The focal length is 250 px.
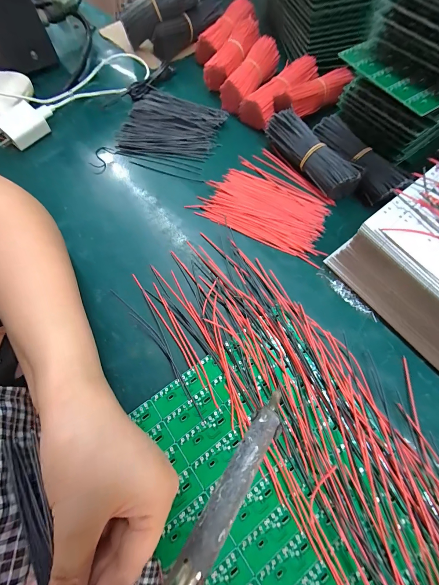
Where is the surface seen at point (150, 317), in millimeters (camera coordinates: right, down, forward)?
(-67, 25, 247)

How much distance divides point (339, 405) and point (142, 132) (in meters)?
0.385

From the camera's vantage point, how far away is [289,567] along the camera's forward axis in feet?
0.581

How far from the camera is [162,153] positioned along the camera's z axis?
0.325m

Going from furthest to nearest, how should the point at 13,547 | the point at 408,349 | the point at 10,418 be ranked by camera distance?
the point at 408,349 → the point at 10,418 → the point at 13,547

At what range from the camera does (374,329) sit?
0.799 ft

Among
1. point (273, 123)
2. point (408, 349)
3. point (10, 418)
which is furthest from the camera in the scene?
point (273, 123)

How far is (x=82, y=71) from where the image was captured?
1.238 feet

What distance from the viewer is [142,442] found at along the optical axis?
153 mm

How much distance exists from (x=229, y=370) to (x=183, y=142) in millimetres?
290

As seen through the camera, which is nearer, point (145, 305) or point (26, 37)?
point (145, 305)

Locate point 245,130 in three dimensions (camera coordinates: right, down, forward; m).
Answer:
(0.035, -0.219, 0.342)

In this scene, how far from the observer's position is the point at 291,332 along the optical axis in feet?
0.777

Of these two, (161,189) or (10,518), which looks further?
(161,189)

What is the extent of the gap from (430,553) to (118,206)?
40.7 cm

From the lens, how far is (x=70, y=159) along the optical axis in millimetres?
326

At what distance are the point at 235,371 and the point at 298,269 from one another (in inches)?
4.94

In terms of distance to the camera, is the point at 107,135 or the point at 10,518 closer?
the point at 10,518

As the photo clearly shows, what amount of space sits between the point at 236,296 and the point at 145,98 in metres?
0.319

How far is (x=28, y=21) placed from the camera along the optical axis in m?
0.321

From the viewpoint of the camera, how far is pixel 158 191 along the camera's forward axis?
0.305 meters

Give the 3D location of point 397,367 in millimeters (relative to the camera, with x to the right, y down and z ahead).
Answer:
(163, 69, 231)

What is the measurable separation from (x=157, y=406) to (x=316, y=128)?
35.0 cm
